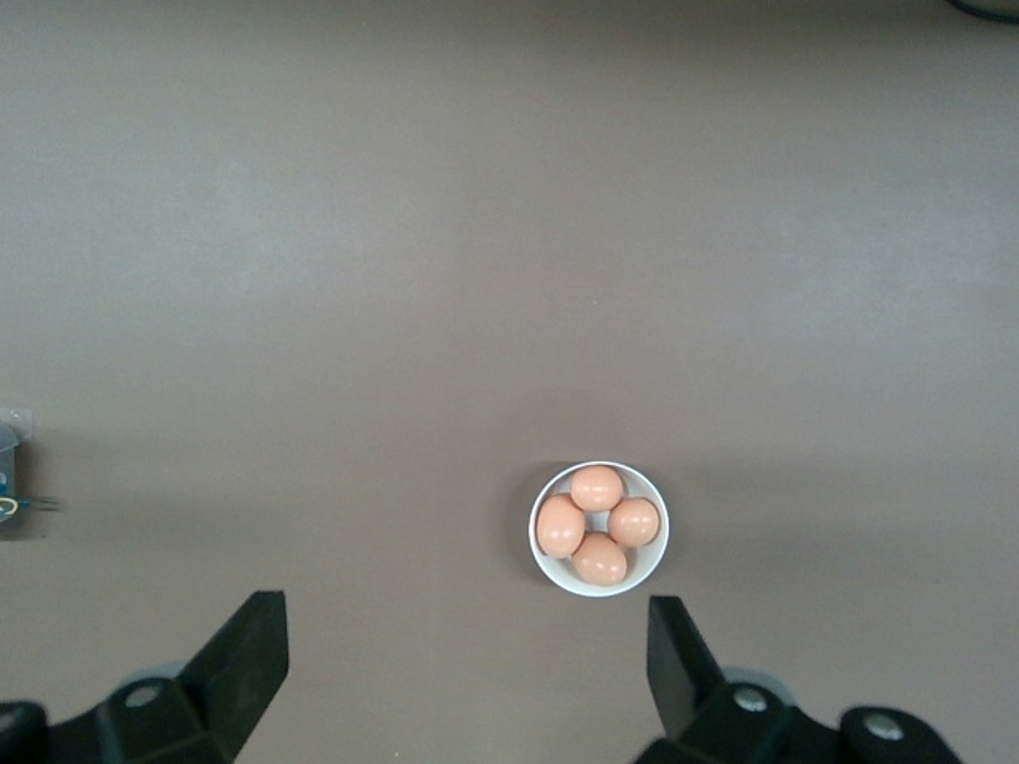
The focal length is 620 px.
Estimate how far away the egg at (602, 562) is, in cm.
49.8
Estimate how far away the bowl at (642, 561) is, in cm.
53.5
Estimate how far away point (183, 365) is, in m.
0.55
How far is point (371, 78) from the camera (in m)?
0.52
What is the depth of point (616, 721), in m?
0.59
